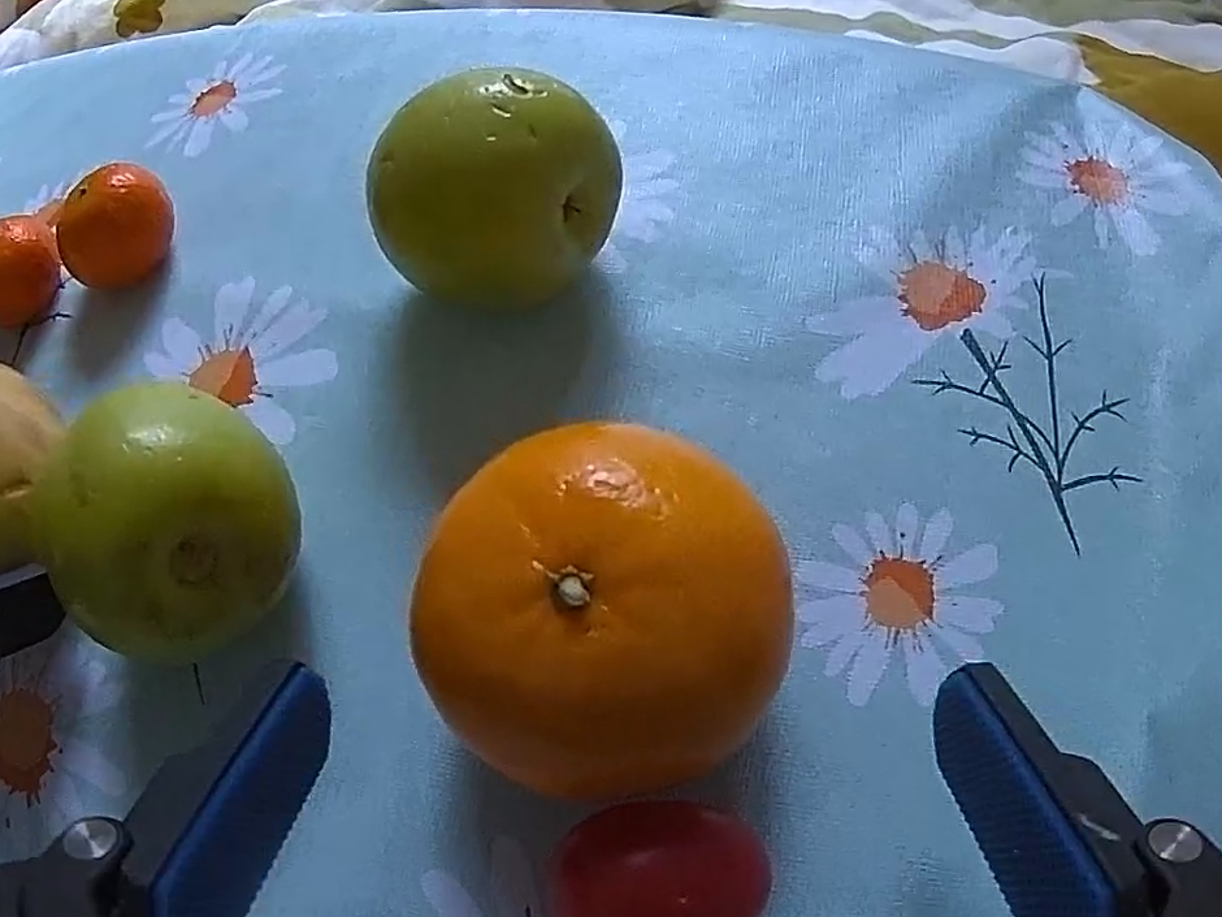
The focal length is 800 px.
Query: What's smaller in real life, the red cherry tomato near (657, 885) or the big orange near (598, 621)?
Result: The red cherry tomato.
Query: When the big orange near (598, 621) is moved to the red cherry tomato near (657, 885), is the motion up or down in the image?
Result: Down.
